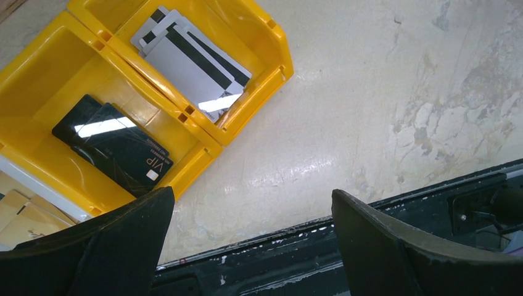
How far does the hand have to reach forward to get level with the yellow bin at [235, 23]?

21.7 cm

Give the horizontal offset in the image from the fingertips to the yellow bin at [235, 23].

Left 2.5 cm

